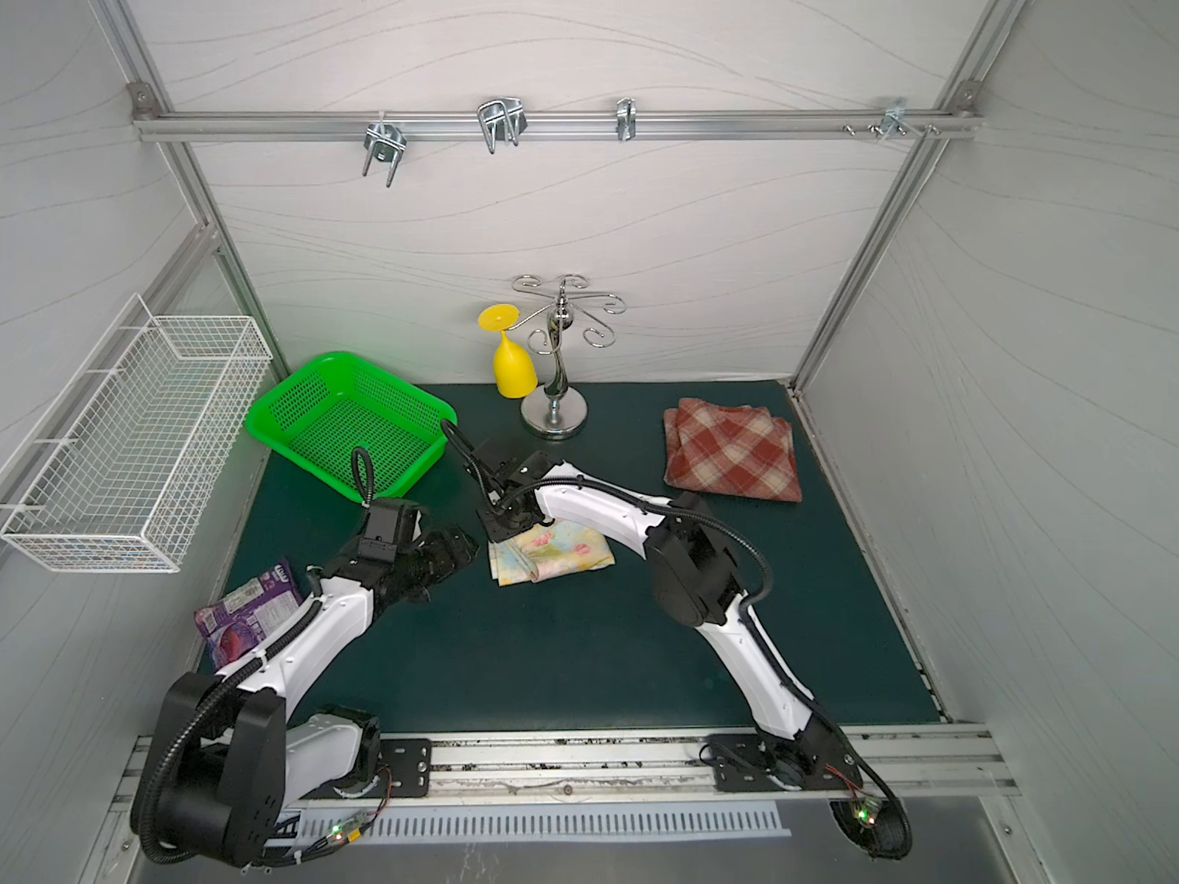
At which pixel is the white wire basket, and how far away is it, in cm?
(166, 404), 76.9 cm
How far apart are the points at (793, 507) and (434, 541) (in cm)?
69.6
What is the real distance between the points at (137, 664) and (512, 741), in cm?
55.2
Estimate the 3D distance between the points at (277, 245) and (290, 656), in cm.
78.5
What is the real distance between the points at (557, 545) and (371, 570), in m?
0.396
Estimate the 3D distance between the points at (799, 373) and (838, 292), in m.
0.213
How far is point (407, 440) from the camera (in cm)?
113.5
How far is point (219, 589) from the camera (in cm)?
97.2
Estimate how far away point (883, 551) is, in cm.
101.9
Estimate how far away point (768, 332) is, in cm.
118.4
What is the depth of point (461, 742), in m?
0.782
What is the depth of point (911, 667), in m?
0.852
